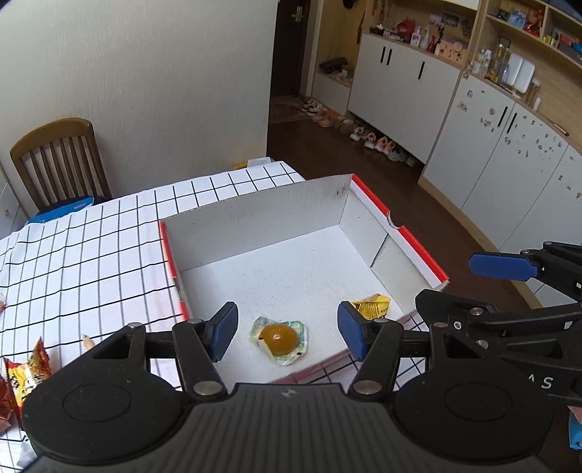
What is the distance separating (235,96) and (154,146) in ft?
1.34

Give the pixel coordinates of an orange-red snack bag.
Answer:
[26,375]

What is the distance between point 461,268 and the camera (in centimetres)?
137.3

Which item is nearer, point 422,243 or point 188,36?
point 188,36

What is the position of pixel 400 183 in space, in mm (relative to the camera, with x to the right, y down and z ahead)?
(837, -441, 1869)

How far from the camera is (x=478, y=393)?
0.05 metres

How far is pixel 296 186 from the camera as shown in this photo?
35.2 cm

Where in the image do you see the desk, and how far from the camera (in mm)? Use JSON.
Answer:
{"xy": [91, 247], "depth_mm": 371}

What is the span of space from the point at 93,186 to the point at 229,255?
885mm

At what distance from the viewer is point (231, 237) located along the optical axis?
1.183ft

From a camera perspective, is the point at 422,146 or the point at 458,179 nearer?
the point at 458,179

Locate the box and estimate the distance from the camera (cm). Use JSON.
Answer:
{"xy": [255, 215], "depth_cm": 35.4}

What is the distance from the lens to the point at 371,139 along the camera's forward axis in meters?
2.11

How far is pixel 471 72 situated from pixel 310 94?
6.025 ft

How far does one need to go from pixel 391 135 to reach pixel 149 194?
2.01 metres

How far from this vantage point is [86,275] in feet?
1.10

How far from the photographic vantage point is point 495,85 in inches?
41.16

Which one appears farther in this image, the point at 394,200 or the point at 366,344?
the point at 394,200

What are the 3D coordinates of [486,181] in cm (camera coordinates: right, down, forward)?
(124.4, -38.1, 134.2)

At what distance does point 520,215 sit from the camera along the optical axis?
1.18m

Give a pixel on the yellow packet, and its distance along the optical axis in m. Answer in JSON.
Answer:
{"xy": [371, 306], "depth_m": 0.322}
